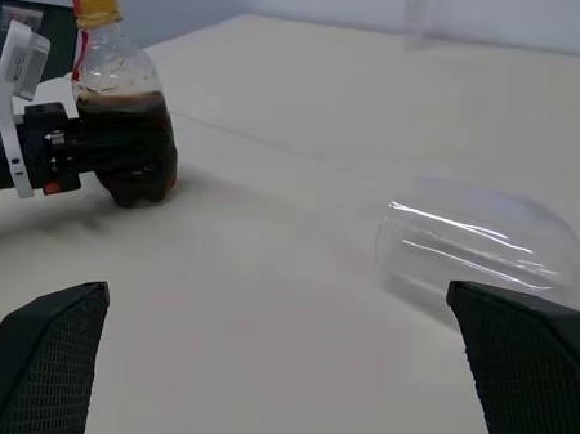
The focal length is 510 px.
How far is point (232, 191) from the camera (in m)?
0.418
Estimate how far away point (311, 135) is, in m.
0.489
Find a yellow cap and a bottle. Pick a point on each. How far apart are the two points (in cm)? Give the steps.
Yellow cap: pixel (97, 8), depth ~ 35.3 cm
Bottle: pixel (117, 88), depth ~ 37.2 cm
Difference in the image plane ~ 5.1 cm
Depth difference = 37.2 - 35.3 = 1.9 cm
Distance = sqrt(difference in the image plane**2 + depth difference**2) = sqrt(5.1**2 + 1.9**2) = 5.4 cm
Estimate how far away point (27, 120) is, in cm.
36.5
